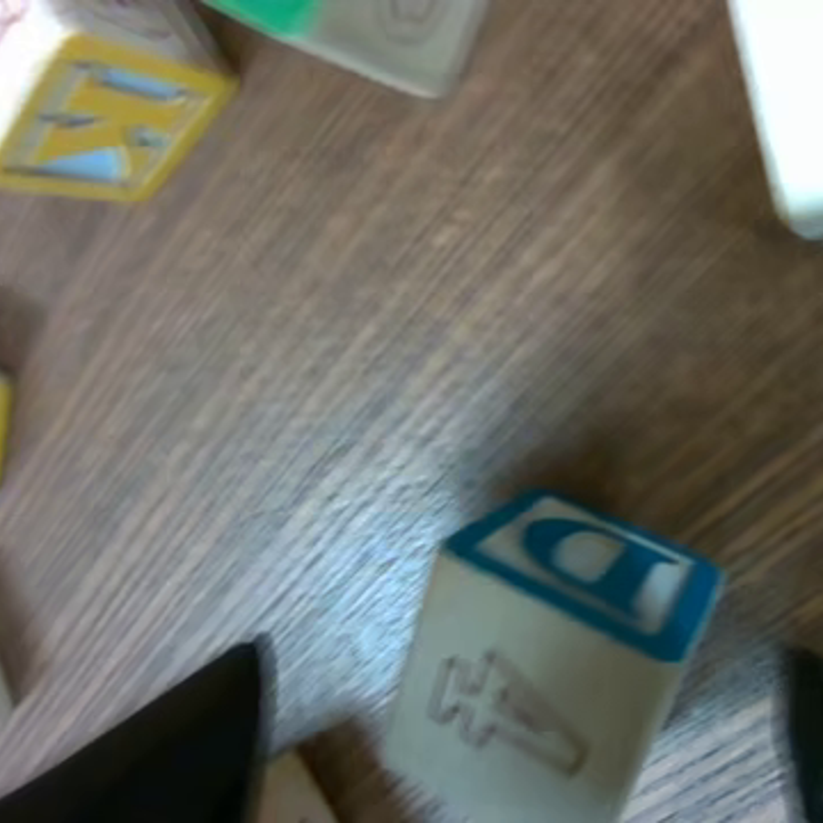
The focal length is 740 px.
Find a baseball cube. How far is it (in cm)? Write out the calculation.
Position in the image: (565, 609)
Edges: (422, 616), (664, 719)
Size in the image = √((664 - 422)² + (719 - 616)²) = 263 px
Actual size ≈ 2.9 cm
Depth = focal length · actual size / size in the image = 740 · 2.9 / 263 = 8.2 cm
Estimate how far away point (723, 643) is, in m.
0.104
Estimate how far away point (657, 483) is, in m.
0.105
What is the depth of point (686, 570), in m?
0.097
